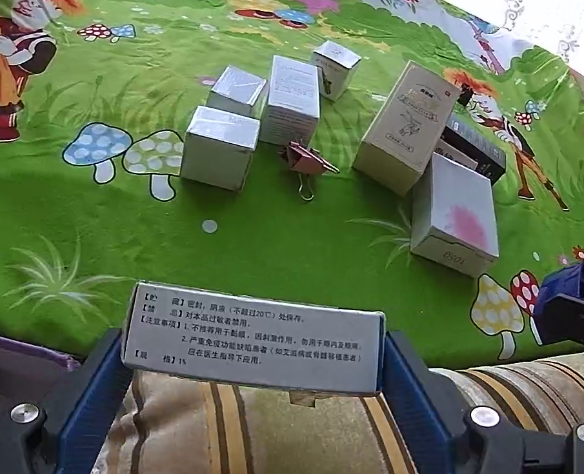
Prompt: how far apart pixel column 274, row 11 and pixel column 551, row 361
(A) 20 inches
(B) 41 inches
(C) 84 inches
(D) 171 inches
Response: A

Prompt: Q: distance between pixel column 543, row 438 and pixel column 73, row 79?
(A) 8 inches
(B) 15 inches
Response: B

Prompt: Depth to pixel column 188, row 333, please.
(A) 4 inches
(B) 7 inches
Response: A

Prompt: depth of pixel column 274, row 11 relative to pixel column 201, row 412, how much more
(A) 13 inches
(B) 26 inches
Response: A

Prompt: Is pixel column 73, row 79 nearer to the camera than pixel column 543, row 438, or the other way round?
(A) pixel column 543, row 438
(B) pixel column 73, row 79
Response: A

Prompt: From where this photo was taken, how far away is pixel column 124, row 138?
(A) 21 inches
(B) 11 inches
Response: B

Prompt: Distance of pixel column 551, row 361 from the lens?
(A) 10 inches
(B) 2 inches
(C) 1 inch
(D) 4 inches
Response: A

